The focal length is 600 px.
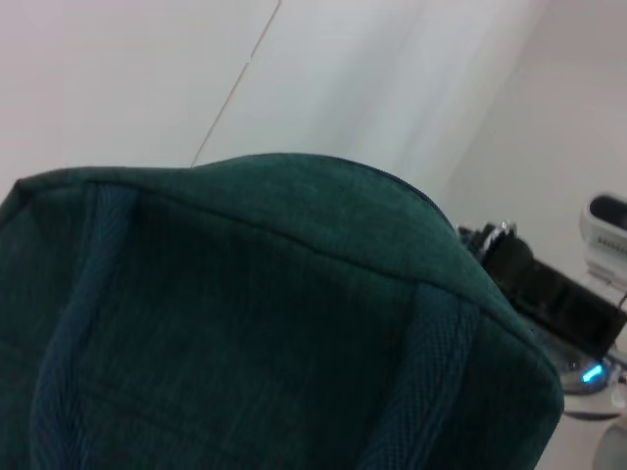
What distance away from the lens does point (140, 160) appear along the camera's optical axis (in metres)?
0.560

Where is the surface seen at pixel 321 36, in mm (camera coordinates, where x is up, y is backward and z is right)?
(241, -719, 18)

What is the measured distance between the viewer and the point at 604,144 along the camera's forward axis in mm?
1422

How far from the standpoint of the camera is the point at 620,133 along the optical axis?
1.411m

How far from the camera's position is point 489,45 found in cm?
126.8

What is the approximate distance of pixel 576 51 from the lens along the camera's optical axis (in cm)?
147.6

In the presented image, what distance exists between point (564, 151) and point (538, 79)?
0.645 feet

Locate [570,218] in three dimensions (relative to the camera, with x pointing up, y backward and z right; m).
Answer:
(0.044, -1.425, 0.624)

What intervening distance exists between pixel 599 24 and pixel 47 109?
1.417 metres

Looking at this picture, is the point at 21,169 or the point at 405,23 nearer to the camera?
the point at 21,169

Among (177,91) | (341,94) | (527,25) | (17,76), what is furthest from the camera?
(527,25)

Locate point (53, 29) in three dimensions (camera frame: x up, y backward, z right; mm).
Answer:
(147, -427, -179)

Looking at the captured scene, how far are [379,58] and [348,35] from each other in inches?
4.55

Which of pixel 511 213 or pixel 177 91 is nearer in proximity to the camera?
pixel 177 91

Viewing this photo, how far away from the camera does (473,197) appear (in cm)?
149.7

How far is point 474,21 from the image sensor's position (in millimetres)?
1125

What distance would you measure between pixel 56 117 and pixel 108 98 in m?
0.049

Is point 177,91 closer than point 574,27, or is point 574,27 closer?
point 177,91

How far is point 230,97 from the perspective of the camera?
628mm

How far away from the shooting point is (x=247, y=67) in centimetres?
62.9

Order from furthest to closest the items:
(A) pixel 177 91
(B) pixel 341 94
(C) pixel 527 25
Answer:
(C) pixel 527 25
(B) pixel 341 94
(A) pixel 177 91

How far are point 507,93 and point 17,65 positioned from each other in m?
1.331

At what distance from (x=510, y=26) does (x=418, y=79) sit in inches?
17.24
